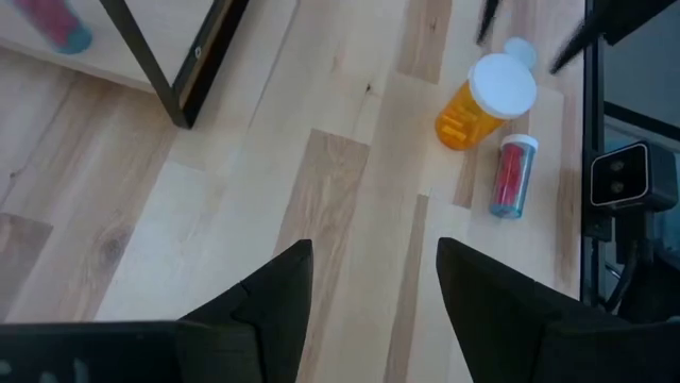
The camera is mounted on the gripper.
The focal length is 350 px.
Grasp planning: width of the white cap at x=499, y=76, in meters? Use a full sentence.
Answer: A gripper closing on the white cap at x=499, y=76 needs an opening of about 0.045 m.
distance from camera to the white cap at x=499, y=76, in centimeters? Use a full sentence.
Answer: The camera sees the white cap at x=499, y=76 at a depth of 22.3 cm.
